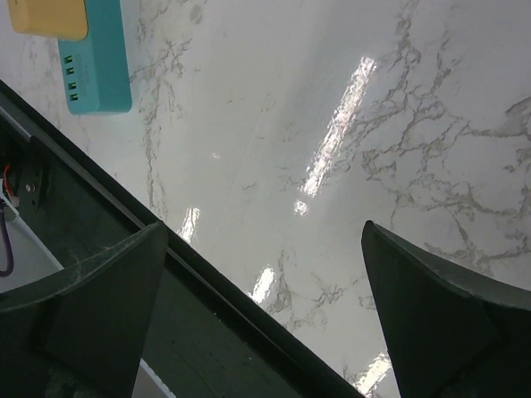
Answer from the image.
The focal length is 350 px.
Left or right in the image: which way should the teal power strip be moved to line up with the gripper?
right
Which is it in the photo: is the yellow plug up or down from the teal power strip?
up
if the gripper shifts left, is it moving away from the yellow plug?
no
